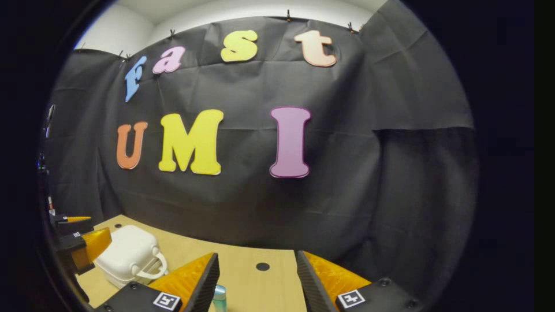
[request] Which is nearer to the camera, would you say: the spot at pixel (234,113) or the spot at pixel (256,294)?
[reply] the spot at pixel (256,294)
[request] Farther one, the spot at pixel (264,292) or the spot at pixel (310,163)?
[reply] the spot at pixel (310,163)
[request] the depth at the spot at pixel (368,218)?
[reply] 694 mm
